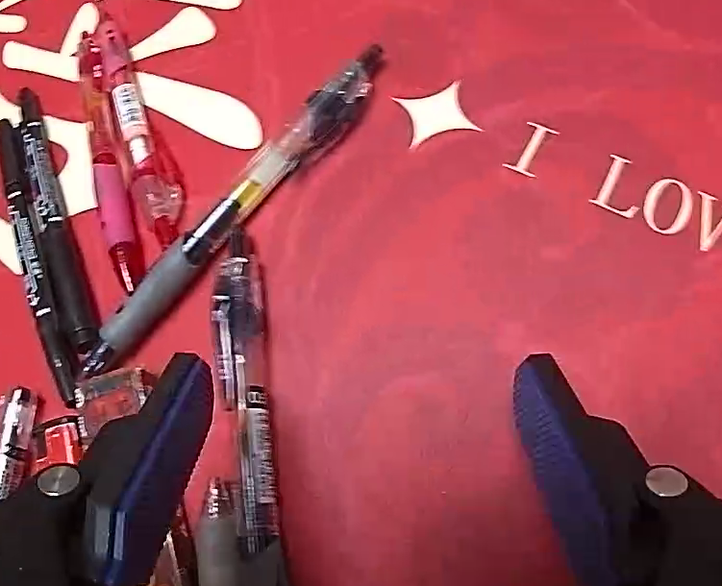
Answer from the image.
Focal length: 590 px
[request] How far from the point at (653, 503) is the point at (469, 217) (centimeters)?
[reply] Looks like 10.3 centimeters.
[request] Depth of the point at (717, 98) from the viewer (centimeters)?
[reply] It's 15.6 centimeters away.
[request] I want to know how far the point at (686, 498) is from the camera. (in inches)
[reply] About 2.8 inches.
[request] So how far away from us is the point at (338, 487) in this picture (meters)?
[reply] Somewhere near 0.141 meters.
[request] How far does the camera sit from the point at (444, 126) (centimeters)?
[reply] About 17.4 centimeters.
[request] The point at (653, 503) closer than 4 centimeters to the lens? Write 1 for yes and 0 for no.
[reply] 0
